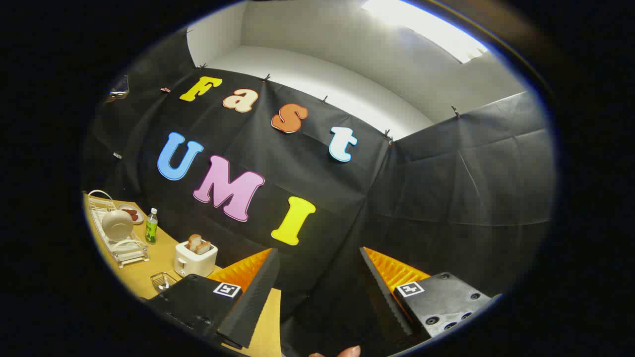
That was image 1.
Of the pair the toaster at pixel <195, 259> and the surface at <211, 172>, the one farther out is the surface at <211, 172>.
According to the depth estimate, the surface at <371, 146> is 111.7 centimeters from the camera.
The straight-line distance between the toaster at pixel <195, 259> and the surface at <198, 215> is 41.4 centimeters.
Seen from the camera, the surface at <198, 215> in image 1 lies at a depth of 69.9 centimeters.
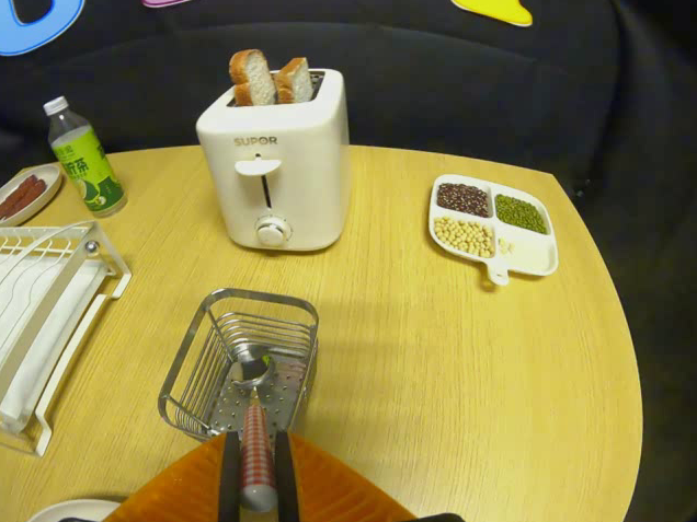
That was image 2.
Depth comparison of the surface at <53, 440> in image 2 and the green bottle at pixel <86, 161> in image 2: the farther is the green bottle at pixel <86, 161> in image 2.
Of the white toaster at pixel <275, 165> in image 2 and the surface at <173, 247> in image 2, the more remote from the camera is the surface at <173, 247> in image 2.
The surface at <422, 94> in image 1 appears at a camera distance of 151.2 centimeters.
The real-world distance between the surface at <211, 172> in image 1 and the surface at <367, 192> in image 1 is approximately 97.5 centimeters.
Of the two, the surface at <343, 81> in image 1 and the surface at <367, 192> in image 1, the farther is the surface at <343, 81> in image 1.
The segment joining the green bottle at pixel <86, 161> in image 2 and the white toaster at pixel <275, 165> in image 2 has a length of 28.5 centimeters.
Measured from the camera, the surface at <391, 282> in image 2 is 33.0 centimeters away.
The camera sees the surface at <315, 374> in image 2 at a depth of 25.7 centimeters.
